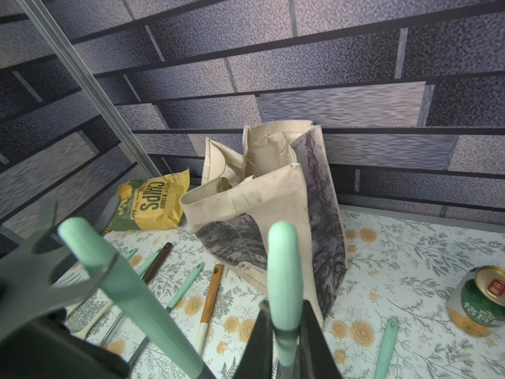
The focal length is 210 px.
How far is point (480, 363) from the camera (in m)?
0.326
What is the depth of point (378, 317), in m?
0.395
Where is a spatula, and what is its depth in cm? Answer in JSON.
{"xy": [283, 259], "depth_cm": 6.7}
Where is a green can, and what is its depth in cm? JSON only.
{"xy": [489, 295], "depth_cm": 28.6}
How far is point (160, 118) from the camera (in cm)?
67.7
